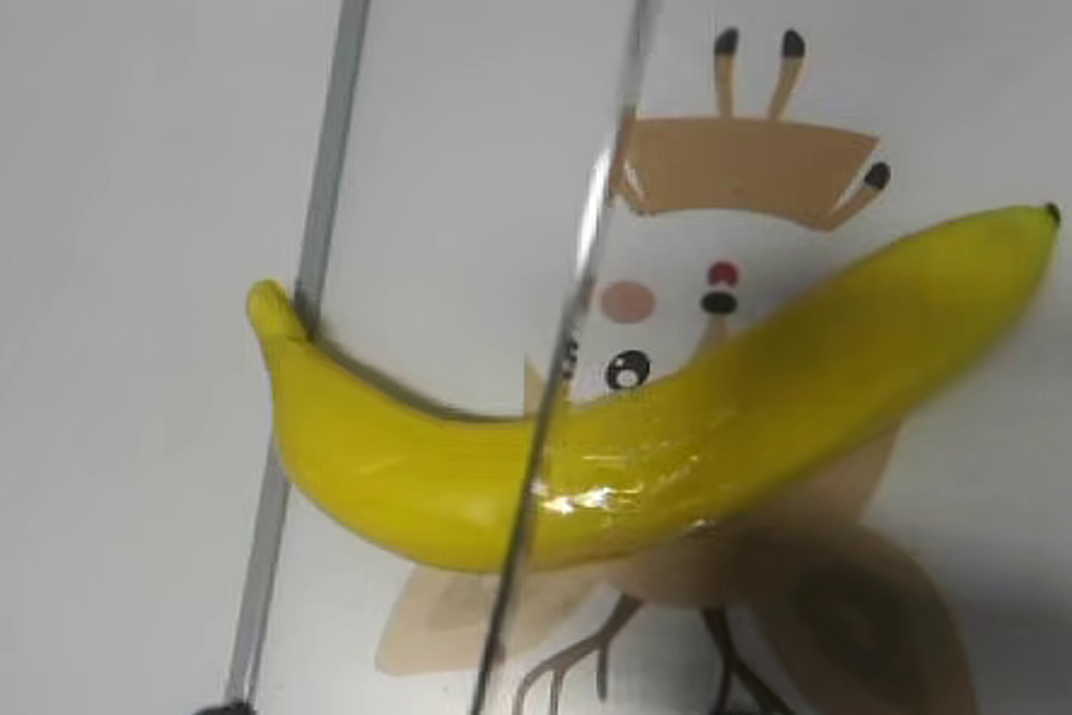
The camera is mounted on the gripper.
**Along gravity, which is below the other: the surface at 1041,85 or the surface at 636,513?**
It's the surface at 1041,85.

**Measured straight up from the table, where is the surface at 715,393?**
It's 3.8cm up.

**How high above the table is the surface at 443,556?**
Its height is 3.0cm.

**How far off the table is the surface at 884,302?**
It's 3.7cm up.

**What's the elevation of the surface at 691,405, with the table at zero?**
It's 3.9cm up.

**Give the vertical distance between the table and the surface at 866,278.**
Its height is 3.5cm.

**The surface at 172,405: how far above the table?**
Its height is 0.0cm.

